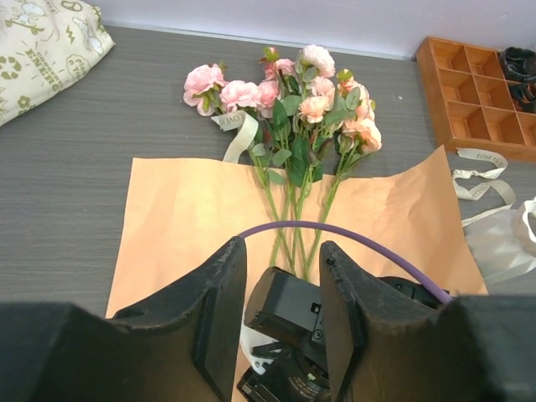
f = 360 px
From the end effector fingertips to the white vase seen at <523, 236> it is 34.3 centimeters.
